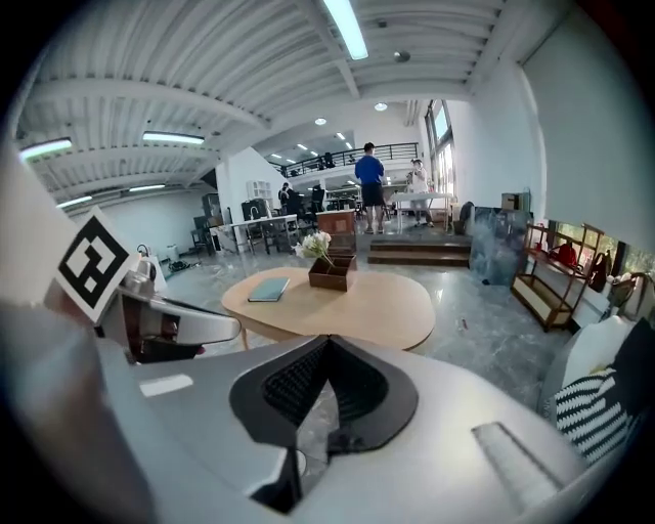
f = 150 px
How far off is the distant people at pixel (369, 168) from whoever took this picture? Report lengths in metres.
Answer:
2.39 metres
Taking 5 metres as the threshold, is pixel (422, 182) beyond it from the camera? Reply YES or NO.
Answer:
NO
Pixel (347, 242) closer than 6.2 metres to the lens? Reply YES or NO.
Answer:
YES
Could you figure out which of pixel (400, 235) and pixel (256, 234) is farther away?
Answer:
pixel (256, 234)
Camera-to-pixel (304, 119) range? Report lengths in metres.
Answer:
2.32 metres
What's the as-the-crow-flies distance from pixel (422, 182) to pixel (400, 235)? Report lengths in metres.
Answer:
1.36 metres
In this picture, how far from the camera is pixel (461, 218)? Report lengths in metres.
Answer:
2.18 metres
